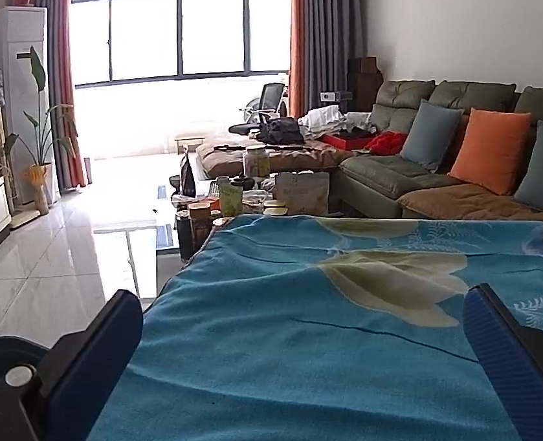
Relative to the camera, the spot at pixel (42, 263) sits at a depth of 2.077 m.
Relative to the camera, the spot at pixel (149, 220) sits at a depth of 2.788 m.
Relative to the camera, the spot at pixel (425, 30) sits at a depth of 2.754 m.
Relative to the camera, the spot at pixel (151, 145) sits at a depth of 4.712 m.
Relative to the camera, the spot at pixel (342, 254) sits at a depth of 0.405 m.
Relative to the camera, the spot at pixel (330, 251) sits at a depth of 0.410 m.
